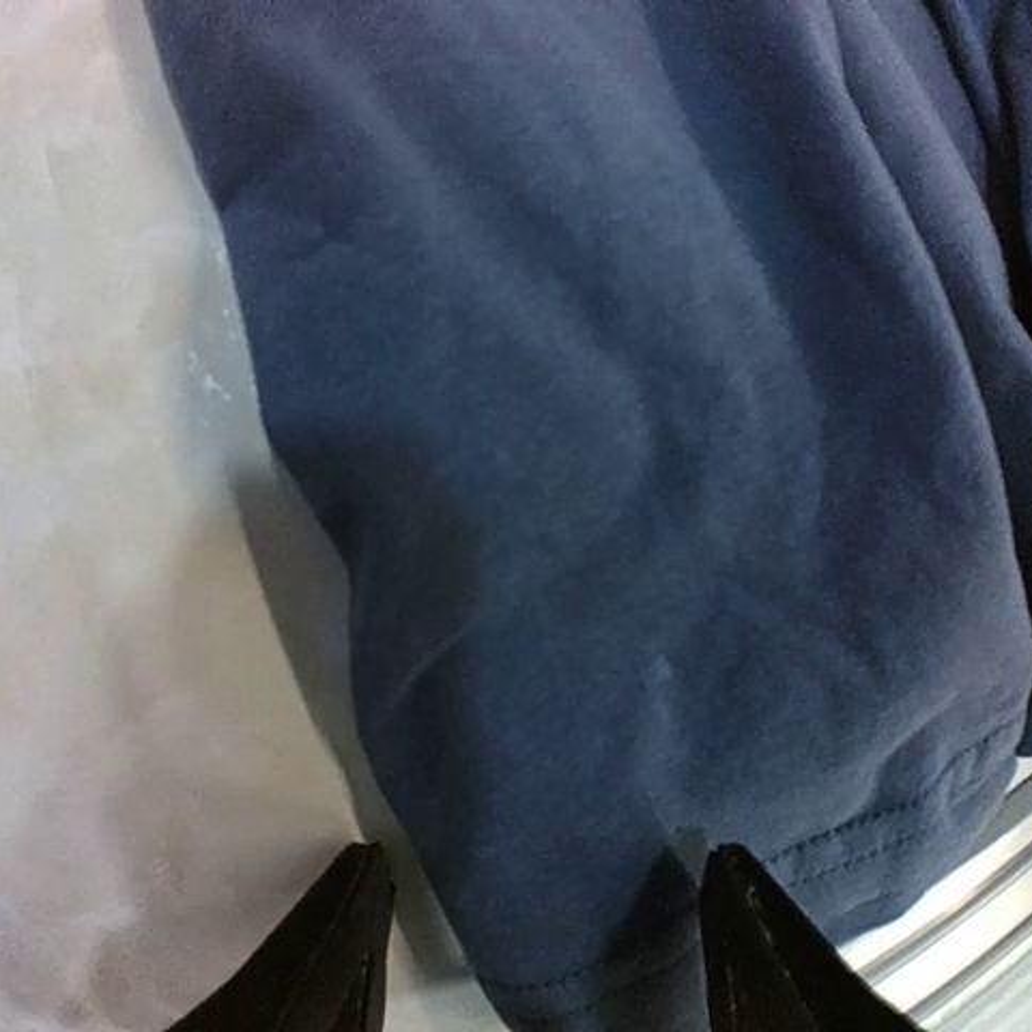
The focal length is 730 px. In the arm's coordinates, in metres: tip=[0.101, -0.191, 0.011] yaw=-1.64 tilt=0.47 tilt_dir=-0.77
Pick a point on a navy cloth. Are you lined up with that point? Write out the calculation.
Navy cloth: pixel (742, 364)
Going straight down, the gripper lands at: (545, 883)
Offset right in the image ≈ 0.025 m
Offset up in the image ≈ 0.071 m
Image right, in the arm's axes = (cos(yaw), sin(yaw)) = (cos(-1.64), sin(-1.64)) = (-0.069, -0.998)
Image up, in the arm's axes = (-sin(yaw), cos(yaw)) = (0.998, -0.069)
Move = offset right × image right + offset up × image up = 0.025 × (-0.069, -0.998) + 0.071 × (0.998, -0.069) = (0.069, -0.030) m
New position = tip + move = (0.101, -0.191) + (0.069, -0.030) = (0.170, -0.221) m
Distance to move = √(0.069² + (-0.030)²) = 0.075 m
Lined up (within 0.02 m)? 0.075 ≥ 0.02, so no
